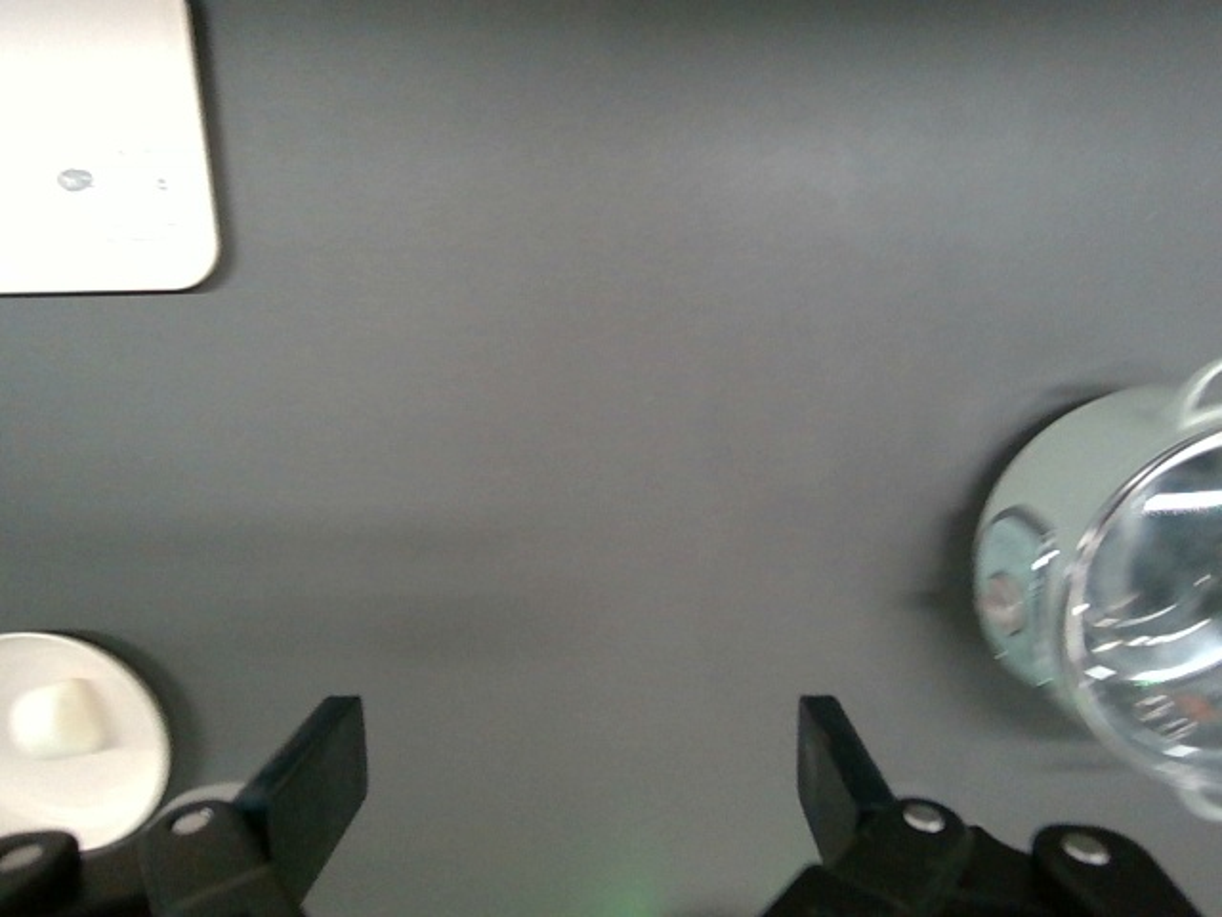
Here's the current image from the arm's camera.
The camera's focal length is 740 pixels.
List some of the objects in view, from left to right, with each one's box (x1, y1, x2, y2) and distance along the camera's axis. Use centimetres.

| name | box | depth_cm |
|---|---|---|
| round white lid | [0, 632, 170, 850] | 60.0 |
| white rectangular appliance | [0, 0, 220, 294] | 53.7 |
| white pot with glass lid | [974, 361, 1222, 820] | 54.1 |

